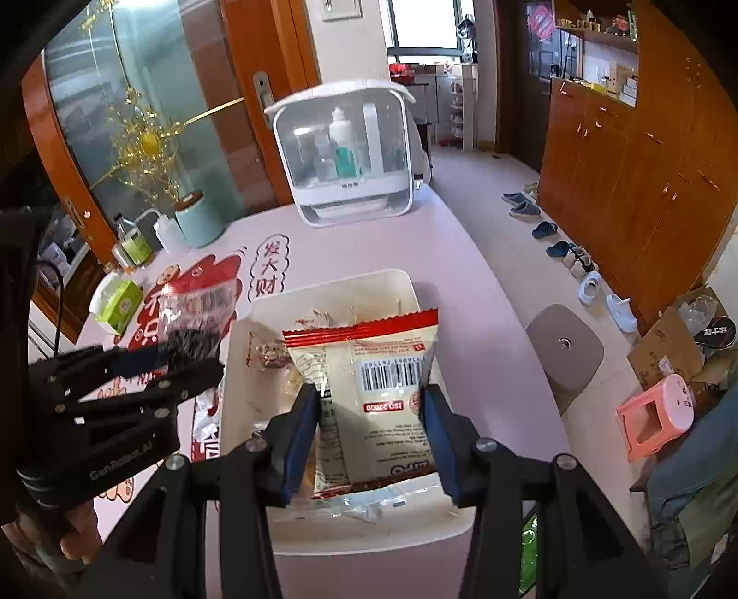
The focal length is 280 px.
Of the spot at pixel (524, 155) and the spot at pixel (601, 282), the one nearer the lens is the spot at pixel (601, 282).
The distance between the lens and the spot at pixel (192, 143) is 53 centimeters.
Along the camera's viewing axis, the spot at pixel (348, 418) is 11 centimeters out.
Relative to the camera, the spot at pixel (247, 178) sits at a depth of 66 centimeters.
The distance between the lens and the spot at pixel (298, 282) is 50 centimeters.
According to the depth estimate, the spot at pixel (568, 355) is 65 centimeters from the camera.
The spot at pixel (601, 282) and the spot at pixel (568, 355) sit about 111 centimeters from each other.
